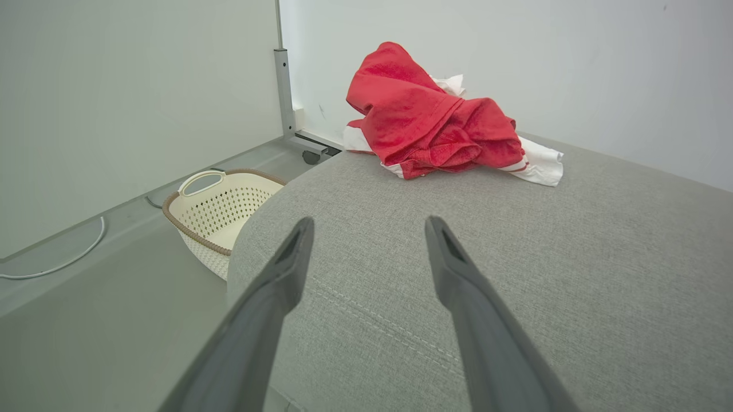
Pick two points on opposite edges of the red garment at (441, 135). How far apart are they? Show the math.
Actual size ≈ 20.4 cm
Endpoints: (351, 82), (497, 168)
Apparent size = √((497 − 351)² + (168 − 82)²) = 169 px
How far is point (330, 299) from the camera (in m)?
0.239
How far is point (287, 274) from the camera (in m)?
0.082
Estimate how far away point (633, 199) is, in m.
0.302
